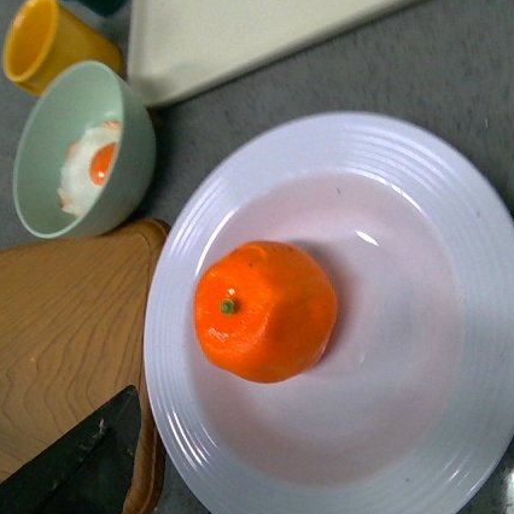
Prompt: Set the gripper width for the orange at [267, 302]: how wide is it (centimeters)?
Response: 7.1 centimeters

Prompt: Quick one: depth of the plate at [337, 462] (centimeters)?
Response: 23.6 centimeters

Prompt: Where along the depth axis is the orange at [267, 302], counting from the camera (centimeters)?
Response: 21.8 centimeters

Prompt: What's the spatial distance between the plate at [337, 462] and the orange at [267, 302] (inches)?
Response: 3.5 inches

